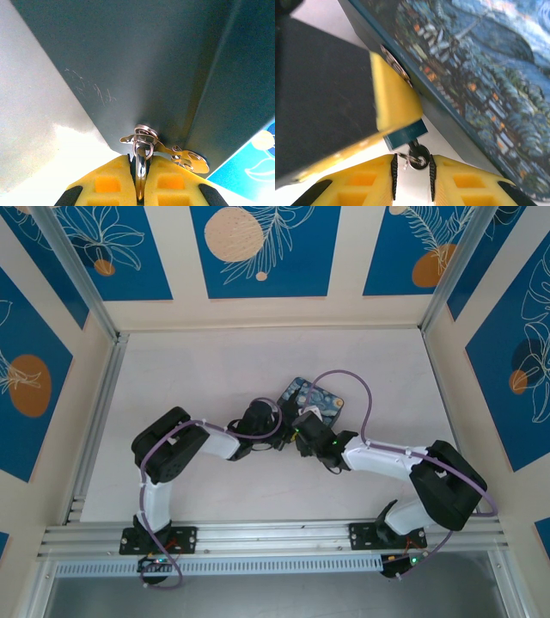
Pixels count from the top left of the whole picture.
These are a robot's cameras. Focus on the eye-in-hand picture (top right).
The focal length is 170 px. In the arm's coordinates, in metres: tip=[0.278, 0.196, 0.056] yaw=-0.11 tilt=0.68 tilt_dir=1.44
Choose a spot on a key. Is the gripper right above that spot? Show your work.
Key: pixel (420, 155)
Going straight down, the gripper lands at: (413, 163)
Error right in the picture ≈ 0.004 m
Error up in the picture ≈ 0.004 m
Picture right, in the arm's axes = (cos(yaw), sin(yaw)) = (cos(-0.11), sin(-0.11)) = (0.994, -0.110)
Picture up, in the arm's axes = (-sin(yaw), cos(yaw)) = (0.110, 0.994)
Move = error right × picture right + error up × picture up = 0.004 × (0.994, -0.110) + 0.004 × (0.110, 0.994) = (0.004, 0.004) m
New position = tip + move = (0.278, 0.196) + (0.004, 0.004) = (0.282, 0.200) m
Length of the move = √(0.004² + 0.004²) = 0.006 m
Lined up (within 0.02 m)? 0.006 < 0.02, so yes
